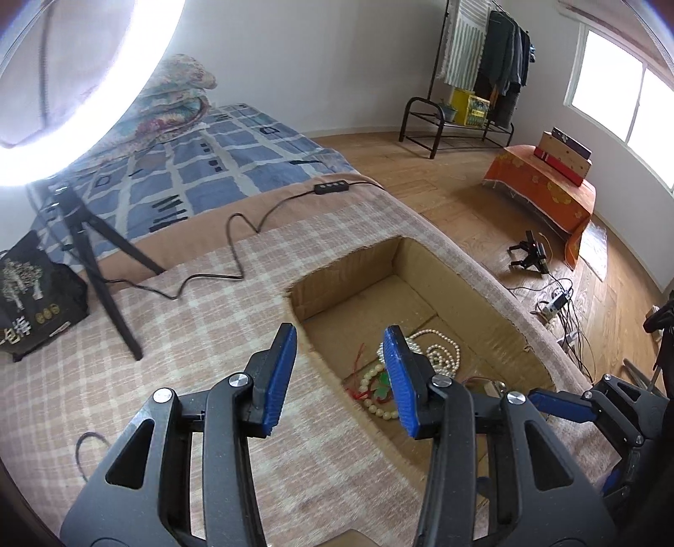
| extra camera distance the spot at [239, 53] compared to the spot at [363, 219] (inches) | 21 |
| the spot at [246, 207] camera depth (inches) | 16 |
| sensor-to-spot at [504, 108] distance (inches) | 63 |
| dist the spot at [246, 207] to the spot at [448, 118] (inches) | 69 |
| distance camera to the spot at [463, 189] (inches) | 51 |
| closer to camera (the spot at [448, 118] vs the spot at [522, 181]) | spot at [522, 181] |
